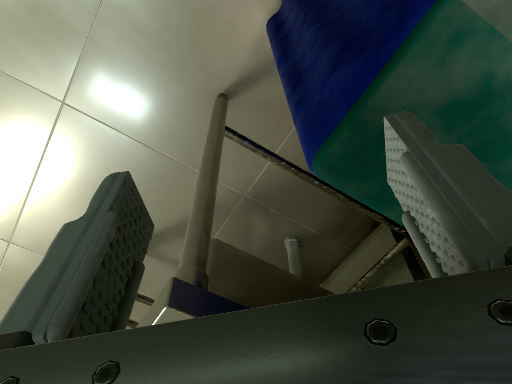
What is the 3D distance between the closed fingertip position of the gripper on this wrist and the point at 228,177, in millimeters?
1125

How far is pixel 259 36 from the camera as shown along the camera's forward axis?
1.043 metres

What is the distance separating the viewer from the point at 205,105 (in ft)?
3.751

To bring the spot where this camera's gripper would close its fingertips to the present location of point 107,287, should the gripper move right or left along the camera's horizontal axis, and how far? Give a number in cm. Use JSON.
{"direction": "left", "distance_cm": 4.6}

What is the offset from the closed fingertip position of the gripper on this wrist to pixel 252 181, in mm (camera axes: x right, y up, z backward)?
(-13, 27, -1129)

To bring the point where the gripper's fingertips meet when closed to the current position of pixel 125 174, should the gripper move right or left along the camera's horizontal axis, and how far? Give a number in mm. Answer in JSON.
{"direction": "left", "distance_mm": 50}

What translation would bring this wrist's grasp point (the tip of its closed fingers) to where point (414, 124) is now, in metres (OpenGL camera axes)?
(0.050, 0.015, 0.025)

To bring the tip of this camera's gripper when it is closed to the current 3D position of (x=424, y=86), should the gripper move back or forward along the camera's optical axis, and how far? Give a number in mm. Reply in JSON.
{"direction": "forward", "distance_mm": 201}

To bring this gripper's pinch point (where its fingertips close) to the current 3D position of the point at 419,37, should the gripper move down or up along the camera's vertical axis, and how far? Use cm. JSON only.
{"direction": "up", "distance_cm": 12.3}

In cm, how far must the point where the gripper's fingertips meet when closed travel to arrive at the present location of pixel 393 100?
25.3

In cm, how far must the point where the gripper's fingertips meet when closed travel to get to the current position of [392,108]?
25.5

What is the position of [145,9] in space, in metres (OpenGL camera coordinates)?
(-0.278, 0.460, -1.005)

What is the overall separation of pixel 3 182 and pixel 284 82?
1.087 m

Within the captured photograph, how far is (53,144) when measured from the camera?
120.4cm

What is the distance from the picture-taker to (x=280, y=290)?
2.441 ft

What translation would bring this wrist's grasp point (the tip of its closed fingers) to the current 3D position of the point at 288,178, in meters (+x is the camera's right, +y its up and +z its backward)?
(0.103, 0.037, -1.125)

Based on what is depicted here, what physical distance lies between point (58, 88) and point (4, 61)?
14.5cm

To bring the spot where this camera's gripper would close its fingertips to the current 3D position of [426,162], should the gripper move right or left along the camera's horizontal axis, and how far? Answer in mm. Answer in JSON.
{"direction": "right", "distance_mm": 46}

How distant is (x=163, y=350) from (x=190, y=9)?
1.070 m

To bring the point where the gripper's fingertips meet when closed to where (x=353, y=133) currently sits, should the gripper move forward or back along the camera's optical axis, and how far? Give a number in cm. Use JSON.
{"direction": "forward", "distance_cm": 22.5}
